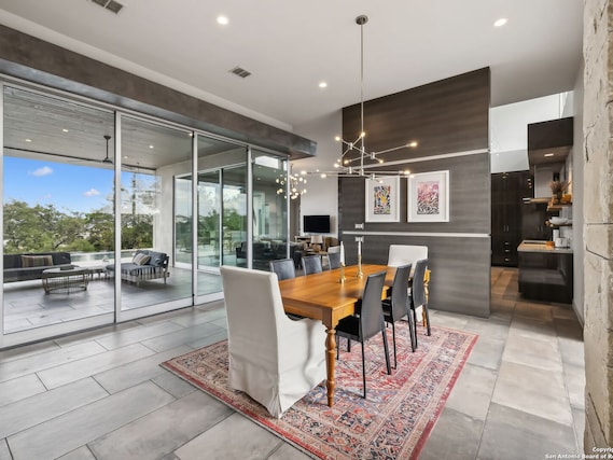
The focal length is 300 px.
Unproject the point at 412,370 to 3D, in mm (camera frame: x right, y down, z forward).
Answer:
(958, 1281, 2804)

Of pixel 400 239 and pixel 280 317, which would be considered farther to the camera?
pixel 400 239

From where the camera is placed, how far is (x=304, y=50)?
368cm

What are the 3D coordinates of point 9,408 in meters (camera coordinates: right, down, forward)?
(-2.14, 1.28, 2.06)

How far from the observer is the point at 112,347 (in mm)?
3115

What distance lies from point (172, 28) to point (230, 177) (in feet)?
8.31

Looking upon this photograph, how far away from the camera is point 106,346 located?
3.14 meters

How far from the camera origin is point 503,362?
118 inches

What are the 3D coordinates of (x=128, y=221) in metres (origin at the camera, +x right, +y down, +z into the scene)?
(-2.43, -0.12, 4.00)

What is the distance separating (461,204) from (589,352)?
3.64 metres

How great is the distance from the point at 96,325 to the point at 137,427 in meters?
2.31

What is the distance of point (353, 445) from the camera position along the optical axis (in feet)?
5.99

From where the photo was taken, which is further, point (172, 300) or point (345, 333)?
point (172, 300)

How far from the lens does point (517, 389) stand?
2509 millimetres

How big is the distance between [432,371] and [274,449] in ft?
5.52

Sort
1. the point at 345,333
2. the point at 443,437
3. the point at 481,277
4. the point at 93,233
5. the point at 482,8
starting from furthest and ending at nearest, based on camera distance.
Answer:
the point at 481,277 > the point at 93,233 > the point at 482,8 > the point at 345,333 > the point at 443,437

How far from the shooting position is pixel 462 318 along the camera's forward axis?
4330mm

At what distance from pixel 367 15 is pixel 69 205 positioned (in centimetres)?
399

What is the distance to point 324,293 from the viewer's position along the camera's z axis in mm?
2633

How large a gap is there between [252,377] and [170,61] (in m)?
3.90

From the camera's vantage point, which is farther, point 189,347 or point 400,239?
point 400,239

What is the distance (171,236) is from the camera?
465 centimetres

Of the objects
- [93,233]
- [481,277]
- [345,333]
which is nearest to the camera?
[345,333]
